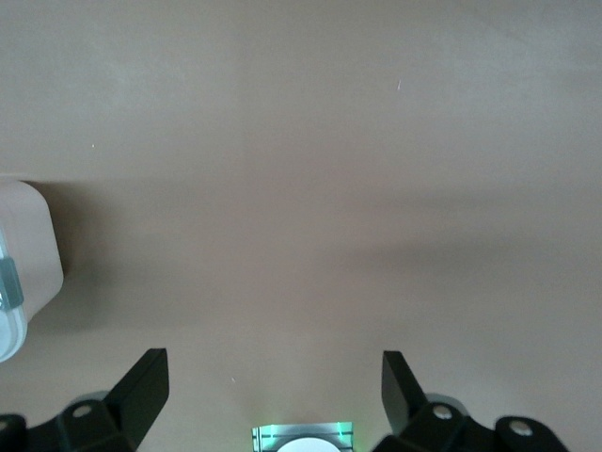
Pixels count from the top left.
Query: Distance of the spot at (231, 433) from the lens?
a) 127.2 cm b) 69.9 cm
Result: b
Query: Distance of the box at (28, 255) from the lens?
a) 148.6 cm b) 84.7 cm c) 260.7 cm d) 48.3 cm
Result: d
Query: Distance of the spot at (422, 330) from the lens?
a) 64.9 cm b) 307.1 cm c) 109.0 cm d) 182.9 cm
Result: a
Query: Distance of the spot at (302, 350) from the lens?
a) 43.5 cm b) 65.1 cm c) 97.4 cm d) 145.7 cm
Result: b
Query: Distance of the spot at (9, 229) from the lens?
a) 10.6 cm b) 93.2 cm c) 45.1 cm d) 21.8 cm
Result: c
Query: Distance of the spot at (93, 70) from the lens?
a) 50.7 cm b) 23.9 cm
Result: a
